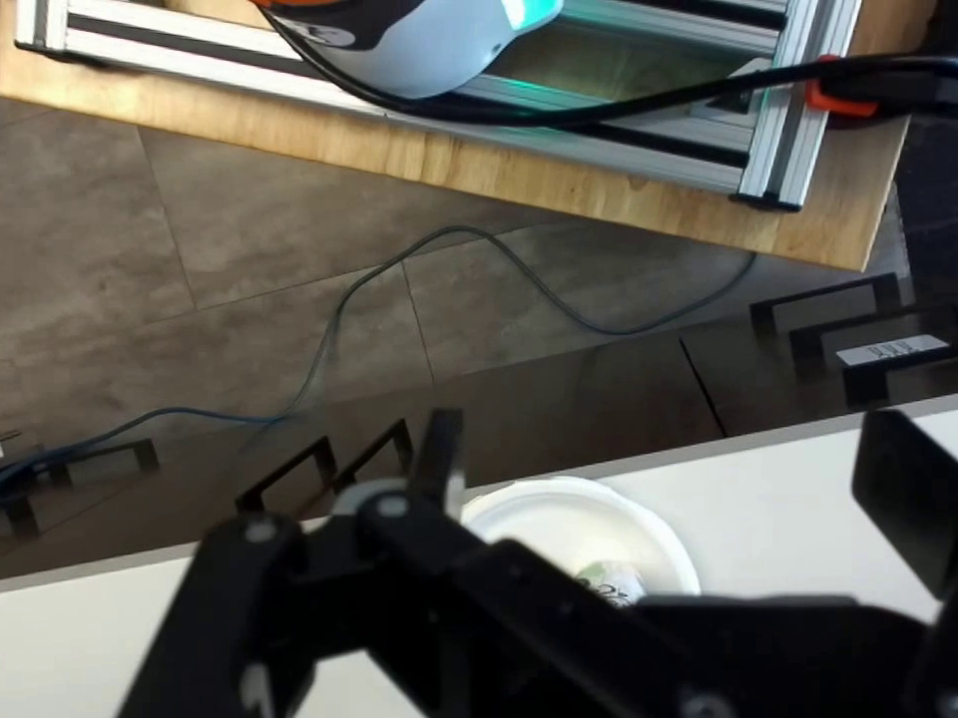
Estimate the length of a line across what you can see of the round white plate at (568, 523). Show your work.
Actual size ≈ 17.1 cm
Edge pixels: (499, 489), (699, 588)
Size in the image = √((699 − 499)² + (588 − 489)²) = 223 px
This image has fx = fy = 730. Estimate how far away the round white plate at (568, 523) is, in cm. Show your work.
Depth = focal length × actual size ÷ size in the image = 730 × 17.1 ÷ 223 = 56.0 cm
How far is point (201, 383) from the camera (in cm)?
156.6
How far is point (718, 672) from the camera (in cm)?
7.4
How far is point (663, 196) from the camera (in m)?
0.47
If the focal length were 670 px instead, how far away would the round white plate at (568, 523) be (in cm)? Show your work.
Depth = focal length × actual size ÷ size in the image = 670 × 17.1 ÷ 223 = 51.4 cm
